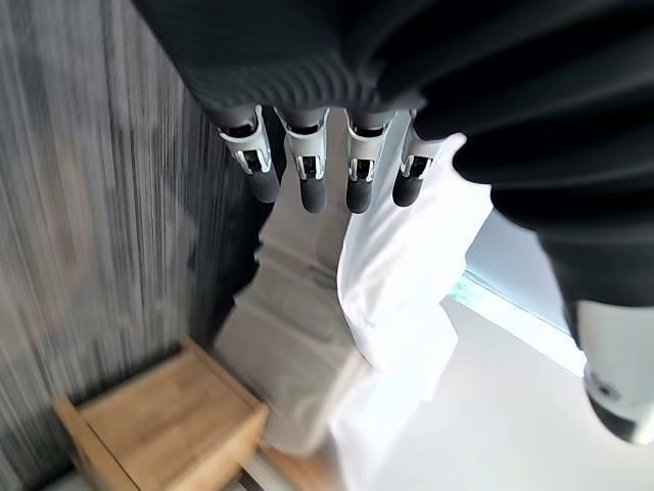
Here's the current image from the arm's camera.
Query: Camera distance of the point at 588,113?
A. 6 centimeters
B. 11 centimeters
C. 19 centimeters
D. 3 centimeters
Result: A
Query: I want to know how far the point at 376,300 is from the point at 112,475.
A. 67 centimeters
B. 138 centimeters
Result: A
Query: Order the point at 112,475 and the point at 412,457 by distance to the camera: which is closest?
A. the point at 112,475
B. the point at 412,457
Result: A
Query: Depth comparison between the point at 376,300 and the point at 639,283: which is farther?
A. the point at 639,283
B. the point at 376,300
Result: B
